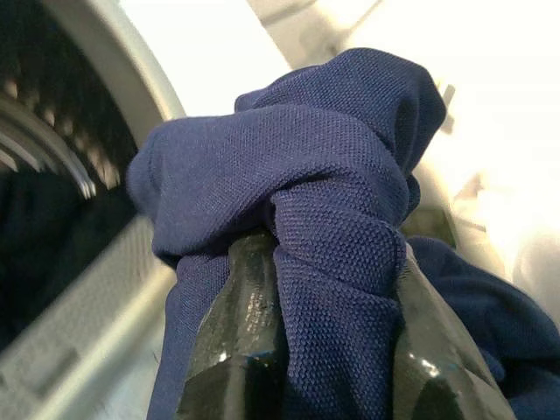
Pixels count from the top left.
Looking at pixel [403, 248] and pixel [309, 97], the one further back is pixel [309, 97].
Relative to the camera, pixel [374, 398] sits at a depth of 2.3 inches.
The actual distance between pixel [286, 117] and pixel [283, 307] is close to 1.6 inches.
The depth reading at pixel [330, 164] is 2.7 inches.
